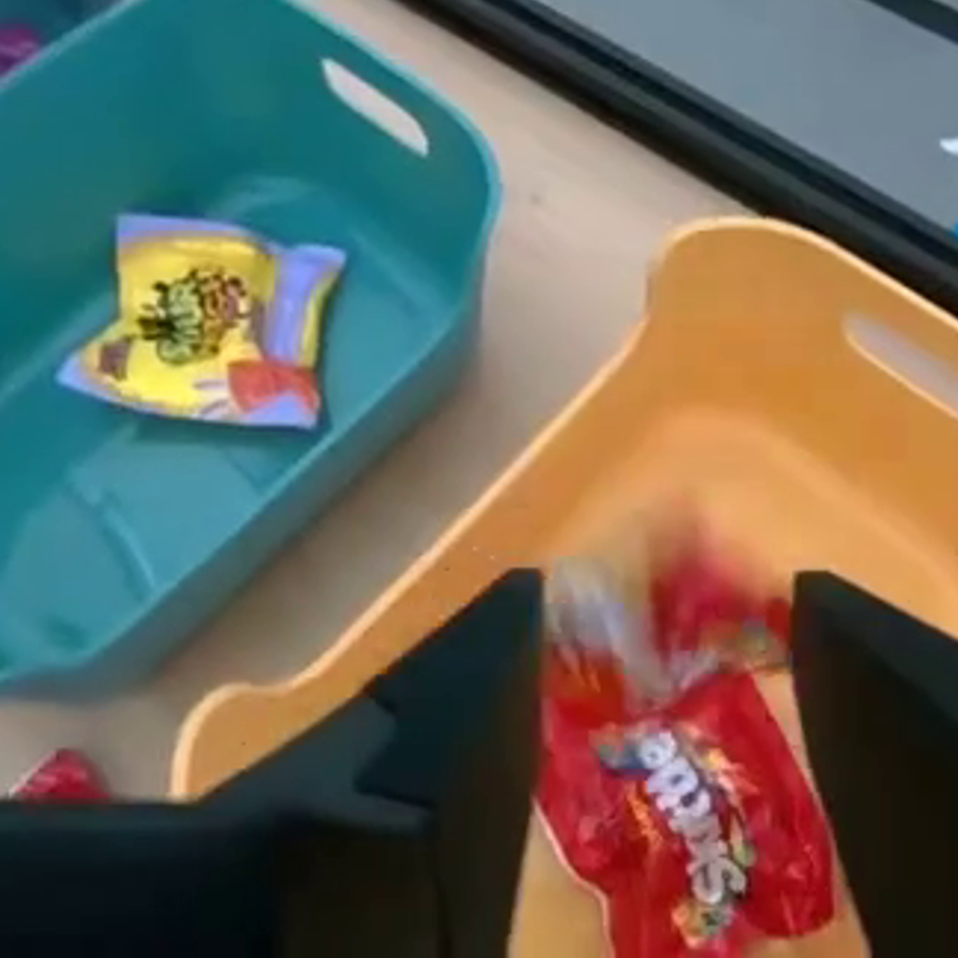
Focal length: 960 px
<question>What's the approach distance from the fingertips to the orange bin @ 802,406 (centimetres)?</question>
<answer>approximately 17.4 centimetres</answer>
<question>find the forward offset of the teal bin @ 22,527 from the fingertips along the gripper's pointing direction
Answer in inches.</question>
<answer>approximately 6.6 inches</answer>
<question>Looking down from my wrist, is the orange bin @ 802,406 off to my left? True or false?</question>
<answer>false</answer>
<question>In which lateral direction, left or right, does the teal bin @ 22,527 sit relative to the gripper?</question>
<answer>left</answer>
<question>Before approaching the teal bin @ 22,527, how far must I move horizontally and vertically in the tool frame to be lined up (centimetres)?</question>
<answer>left by 18.2 centimetres, down by 7.5 centimetres</answer>
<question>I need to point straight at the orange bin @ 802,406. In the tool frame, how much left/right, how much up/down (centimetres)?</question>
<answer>right by 5.7 centimetres, down by 3.7 centimetres</answer>
